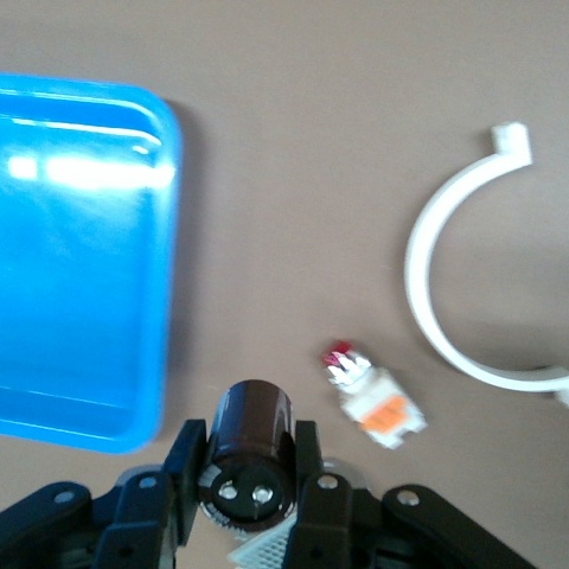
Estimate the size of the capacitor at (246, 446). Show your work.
Physical span ≈ 5.1 cm
Opposite edges: (246, 381), (246, 532)
Span in pixels = 532 - 381 = 151 px
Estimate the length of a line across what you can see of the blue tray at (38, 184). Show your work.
Physical span ≈ 26.2 cm
Opposite edges: (13, 434), (40, 78)
Span in pixels = √((40 - 13)² + (434 - 78)²) = 357 px
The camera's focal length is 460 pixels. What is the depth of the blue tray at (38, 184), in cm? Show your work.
Distance = focal length · physical span / span in pixels = 460 · 26.2 / 357 = 33.8 cm
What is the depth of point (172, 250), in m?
0.32
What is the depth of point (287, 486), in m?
0.13
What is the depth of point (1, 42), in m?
0.33
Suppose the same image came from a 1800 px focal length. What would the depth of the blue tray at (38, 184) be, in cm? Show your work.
Distance = focal length · physical span / span in pixels = 1800 · 26.2 / 357 = 132.1 cm
